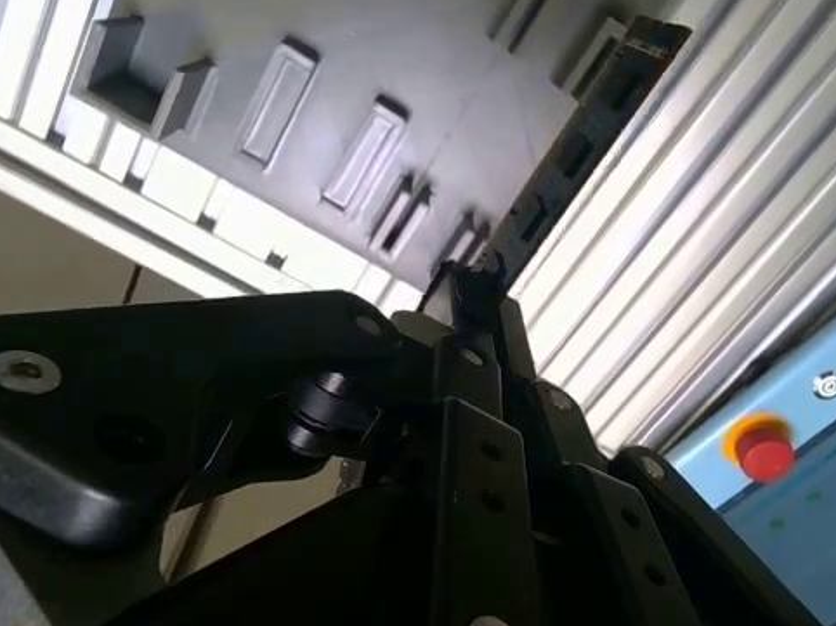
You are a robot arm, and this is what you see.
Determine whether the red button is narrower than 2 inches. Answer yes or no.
Yes.
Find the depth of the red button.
14.4 inches from the camera.
